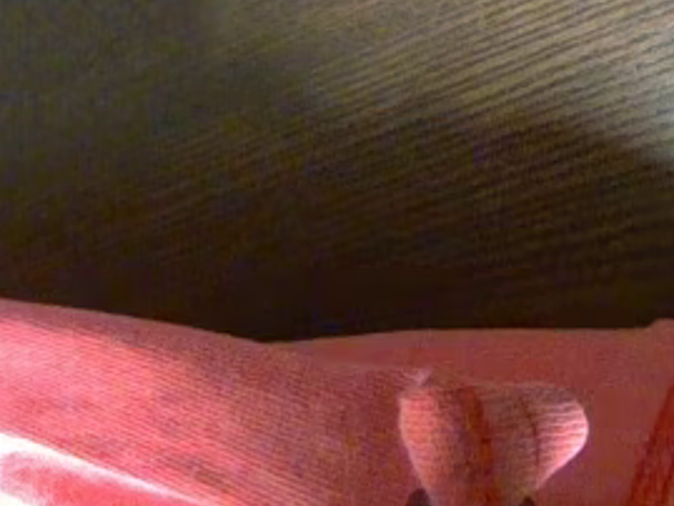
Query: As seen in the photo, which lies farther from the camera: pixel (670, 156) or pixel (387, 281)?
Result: pixel (387, 281)
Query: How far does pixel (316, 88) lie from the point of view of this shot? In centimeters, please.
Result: 20.4
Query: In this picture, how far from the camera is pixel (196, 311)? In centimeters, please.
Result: 23.1
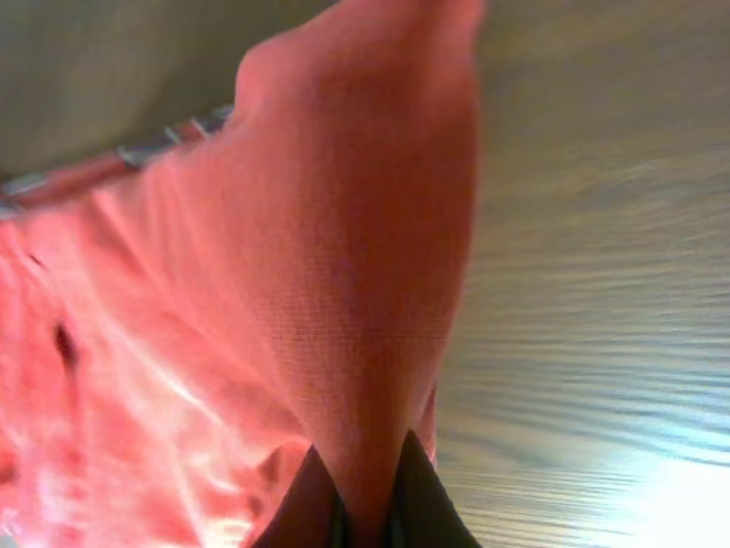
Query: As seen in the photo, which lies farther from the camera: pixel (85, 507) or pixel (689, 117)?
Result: pixel (85, 507)
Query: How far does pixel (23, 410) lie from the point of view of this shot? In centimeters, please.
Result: 25.3
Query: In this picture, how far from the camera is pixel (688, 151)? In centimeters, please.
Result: 14.2
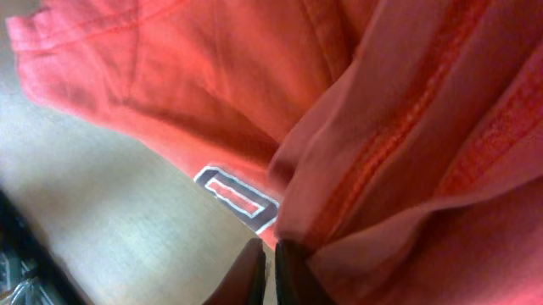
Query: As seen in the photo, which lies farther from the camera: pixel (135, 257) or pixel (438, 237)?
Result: pixel (135, 257)
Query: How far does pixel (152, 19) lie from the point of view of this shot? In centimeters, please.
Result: 11.9
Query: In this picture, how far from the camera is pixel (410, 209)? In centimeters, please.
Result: 8.0
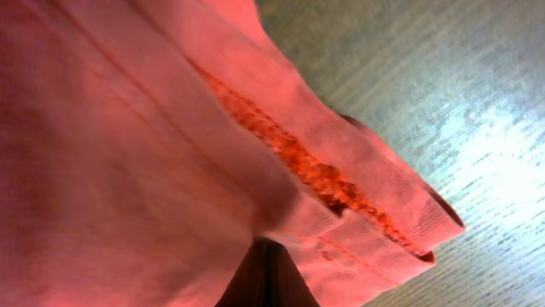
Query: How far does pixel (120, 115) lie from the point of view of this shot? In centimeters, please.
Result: 8.3
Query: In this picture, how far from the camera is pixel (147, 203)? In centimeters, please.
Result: 9.4
